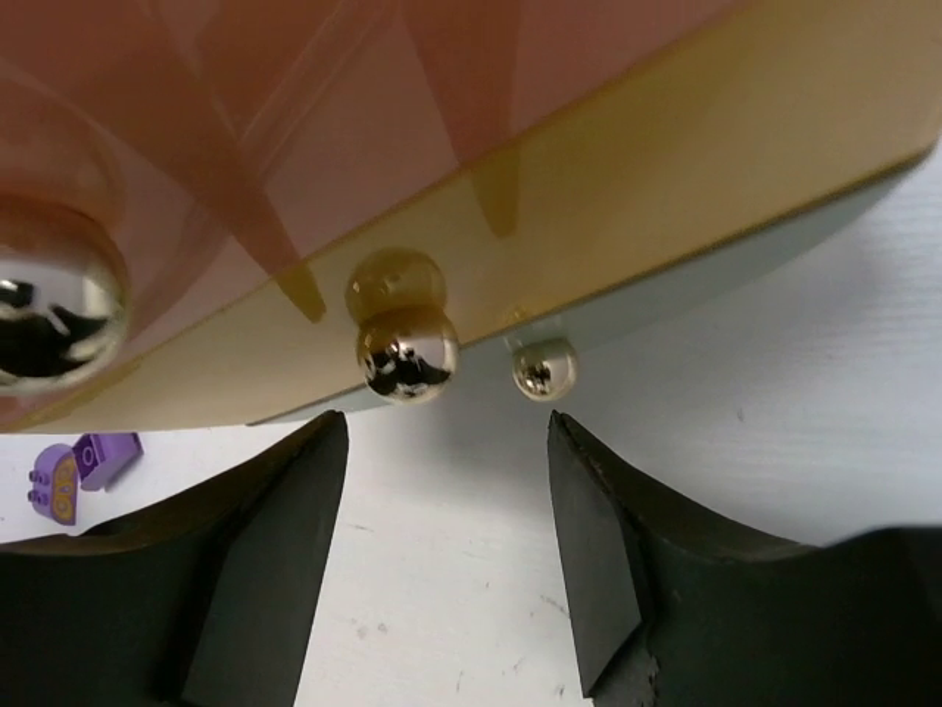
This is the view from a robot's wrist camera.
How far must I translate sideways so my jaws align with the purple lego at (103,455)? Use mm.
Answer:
left: 259
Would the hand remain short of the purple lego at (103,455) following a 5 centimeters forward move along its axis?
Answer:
yes
